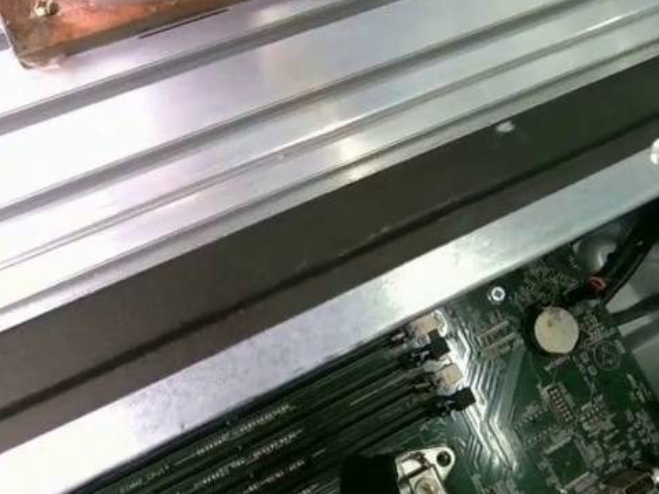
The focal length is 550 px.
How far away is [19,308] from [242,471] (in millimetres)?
111

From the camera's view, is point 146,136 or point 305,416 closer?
point 305,416

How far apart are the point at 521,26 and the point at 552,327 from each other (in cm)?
16.0

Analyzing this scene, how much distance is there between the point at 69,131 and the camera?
0.243m

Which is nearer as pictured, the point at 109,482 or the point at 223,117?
the point at 109,482

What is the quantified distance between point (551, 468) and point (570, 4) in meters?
0.234

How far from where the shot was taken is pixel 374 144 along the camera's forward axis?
256mm

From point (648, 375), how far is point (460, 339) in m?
0.097

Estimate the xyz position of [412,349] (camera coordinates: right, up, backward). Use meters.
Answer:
(0.033, -0.040, -0.212)

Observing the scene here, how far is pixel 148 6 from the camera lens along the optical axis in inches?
10.00

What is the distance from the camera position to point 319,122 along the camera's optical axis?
0.257 m

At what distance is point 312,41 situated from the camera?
271 millimetres

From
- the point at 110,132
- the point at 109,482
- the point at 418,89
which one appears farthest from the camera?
the point at 418,89

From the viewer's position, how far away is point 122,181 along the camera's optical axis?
238mm

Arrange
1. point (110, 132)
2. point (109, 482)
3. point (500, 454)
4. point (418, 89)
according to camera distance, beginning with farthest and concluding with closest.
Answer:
1. point (418, 89)
2. point (110, 132)
3. point (500, 454)
4. point (109, 482)

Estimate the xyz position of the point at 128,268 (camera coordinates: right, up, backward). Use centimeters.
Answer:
(-8.3, -0.9, -22.6)

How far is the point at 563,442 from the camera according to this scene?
21.7cm

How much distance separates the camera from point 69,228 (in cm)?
22.9

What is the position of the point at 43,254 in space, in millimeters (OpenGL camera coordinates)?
(-118, -3, -224)

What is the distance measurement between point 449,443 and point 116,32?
0.762ft

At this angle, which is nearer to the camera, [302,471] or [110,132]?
[302,471]

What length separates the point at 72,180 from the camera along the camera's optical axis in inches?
9.29

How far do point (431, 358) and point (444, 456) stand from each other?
3.9cm
